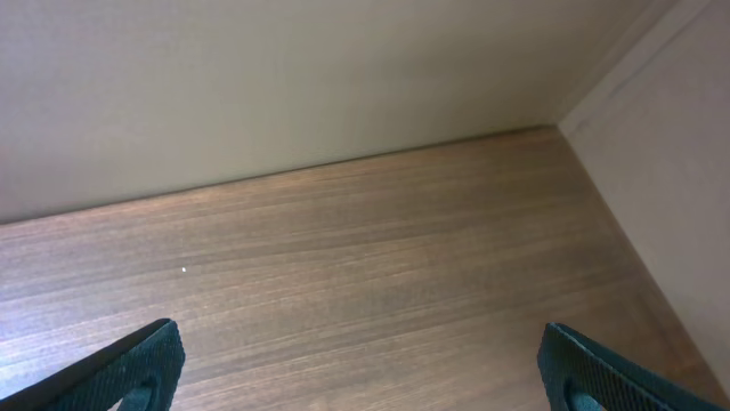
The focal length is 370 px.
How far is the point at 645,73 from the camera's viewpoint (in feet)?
1.585

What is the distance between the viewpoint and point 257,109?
0.398m

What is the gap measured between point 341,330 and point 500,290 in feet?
0.707

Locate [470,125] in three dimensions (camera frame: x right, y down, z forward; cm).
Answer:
(16.6, -12.1, 56.3)

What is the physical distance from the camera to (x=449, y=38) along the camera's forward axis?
388 millimetres

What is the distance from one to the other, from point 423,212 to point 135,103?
0.367m

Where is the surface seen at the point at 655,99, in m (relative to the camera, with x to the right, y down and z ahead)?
(0.383, -0.136, 0.478)

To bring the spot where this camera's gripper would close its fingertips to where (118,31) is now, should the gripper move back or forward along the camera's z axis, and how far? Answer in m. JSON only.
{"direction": "forward", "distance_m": 0.182}

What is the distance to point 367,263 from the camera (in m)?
0.480

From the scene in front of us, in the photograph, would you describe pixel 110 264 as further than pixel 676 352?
No

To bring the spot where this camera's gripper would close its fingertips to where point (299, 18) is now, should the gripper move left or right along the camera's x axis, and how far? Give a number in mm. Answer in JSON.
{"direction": "left", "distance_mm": 53}

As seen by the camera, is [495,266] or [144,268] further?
[495,266]

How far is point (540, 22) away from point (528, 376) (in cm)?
41.0

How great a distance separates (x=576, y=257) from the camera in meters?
0.527

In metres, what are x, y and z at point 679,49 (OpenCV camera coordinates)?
(0.381, -0.185, 0.440)

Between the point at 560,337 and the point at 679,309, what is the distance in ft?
1.916

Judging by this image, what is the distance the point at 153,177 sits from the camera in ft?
1.471

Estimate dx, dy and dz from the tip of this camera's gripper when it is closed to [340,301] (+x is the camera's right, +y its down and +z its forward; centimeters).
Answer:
(-2.6, 8.5, 35.8)

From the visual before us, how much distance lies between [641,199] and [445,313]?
0.334 metres

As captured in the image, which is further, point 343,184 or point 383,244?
point 343,184

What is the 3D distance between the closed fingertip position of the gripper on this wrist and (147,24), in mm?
299

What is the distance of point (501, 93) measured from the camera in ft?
1.665

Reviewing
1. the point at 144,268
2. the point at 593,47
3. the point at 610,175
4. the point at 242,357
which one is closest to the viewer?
the point at 242,357

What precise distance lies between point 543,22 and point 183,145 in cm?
42.5

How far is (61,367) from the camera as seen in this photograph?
0.382 meters

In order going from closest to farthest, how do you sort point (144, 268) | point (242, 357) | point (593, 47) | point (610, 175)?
point (242, 357) → point (144, 268) → point (593, 47) → point (610, 175)

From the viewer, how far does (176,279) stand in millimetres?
438
